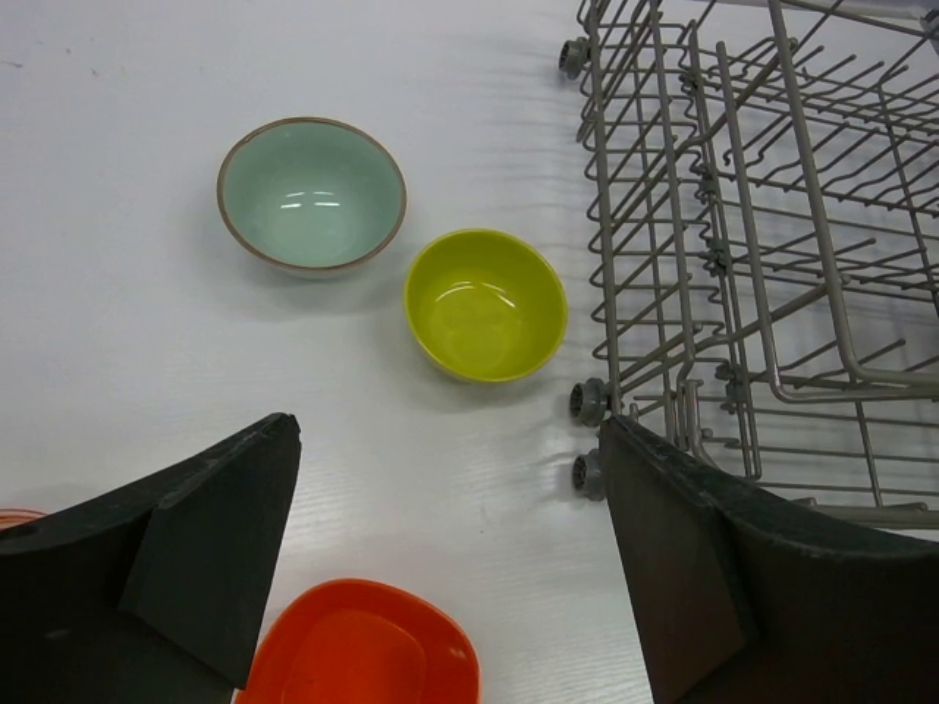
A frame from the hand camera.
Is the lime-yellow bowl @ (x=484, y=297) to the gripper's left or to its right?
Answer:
right
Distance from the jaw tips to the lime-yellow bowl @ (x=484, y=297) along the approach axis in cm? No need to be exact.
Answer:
23
